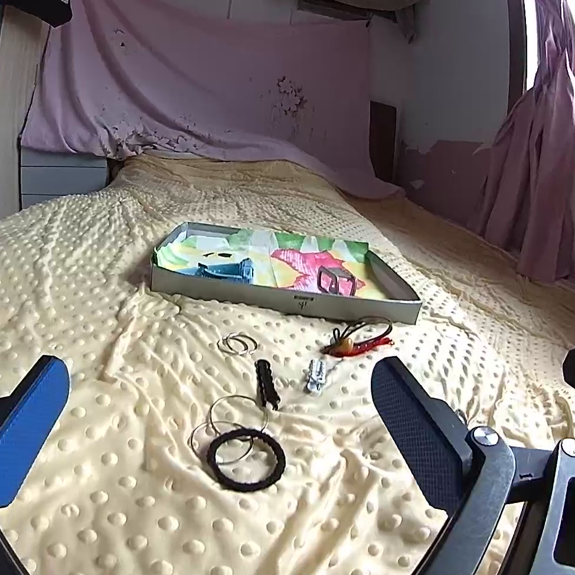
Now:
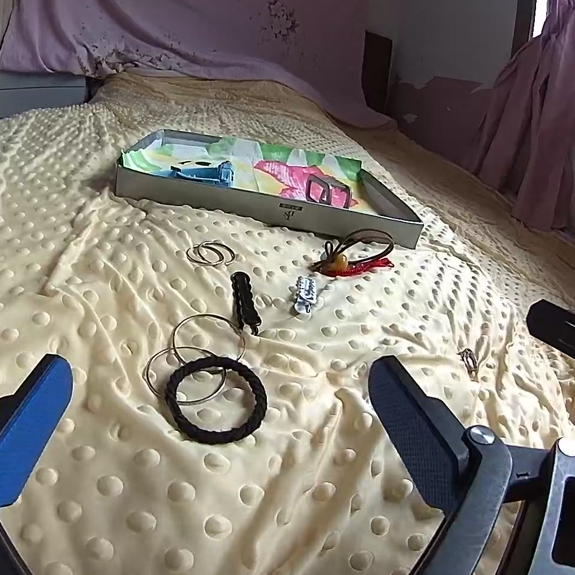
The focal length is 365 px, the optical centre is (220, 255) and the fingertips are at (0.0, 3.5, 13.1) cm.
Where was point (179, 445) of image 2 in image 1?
[219, 493]
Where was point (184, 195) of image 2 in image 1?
[211, 290]
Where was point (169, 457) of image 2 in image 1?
[212, 502]
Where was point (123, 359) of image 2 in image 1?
[172, 431]
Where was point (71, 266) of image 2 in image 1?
[122, 356]
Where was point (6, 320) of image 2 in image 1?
[73, 401]
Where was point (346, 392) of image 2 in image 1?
[349, 452]
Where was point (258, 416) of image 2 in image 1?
[279, 471]
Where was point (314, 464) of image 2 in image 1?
[322, 505]
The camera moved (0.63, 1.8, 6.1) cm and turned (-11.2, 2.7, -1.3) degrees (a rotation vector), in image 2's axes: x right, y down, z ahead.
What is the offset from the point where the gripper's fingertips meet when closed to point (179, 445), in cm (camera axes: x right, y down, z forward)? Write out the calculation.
Match in image 1: (219, 493)
Lens distortion: too large to triangulate
Estimated depth ≈ 15.0 cm
Right of the camera ≈ -1.9 cm
Down from the camera ≈ 8.7 cm
From the fingertips = (right, down, depth) − fingertips = (-1.9, 8.7, 15.0) − (0.0, 3.5, 13.1) = (-1.9, 5.2, 1.9) cm
Between the fingers? no
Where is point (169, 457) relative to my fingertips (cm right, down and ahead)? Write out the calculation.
Match in image 1: (212, 502)
Lens distortion: too large to triangulate
Estimated depth ≈ 14.4 cm
Right of the camera ≈ -2.3 cm
Down from the camera ≈ 9.0 cm
From the fingertips = (right, down, depth) − fingertips = (-2.3, 9.0, 14.4) − (0.0, 3.5, 13.1) = (-2.3, 5.5, 1.3) cm
Between the fingers? no
